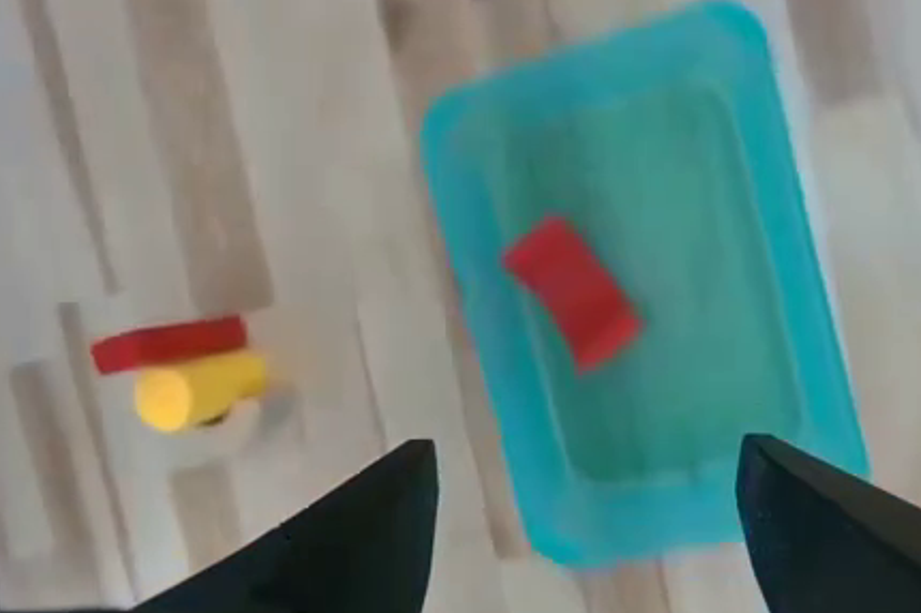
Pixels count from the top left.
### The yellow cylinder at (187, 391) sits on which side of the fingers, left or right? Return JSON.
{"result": "left"}

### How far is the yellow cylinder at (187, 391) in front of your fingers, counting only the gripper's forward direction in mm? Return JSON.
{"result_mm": 174}

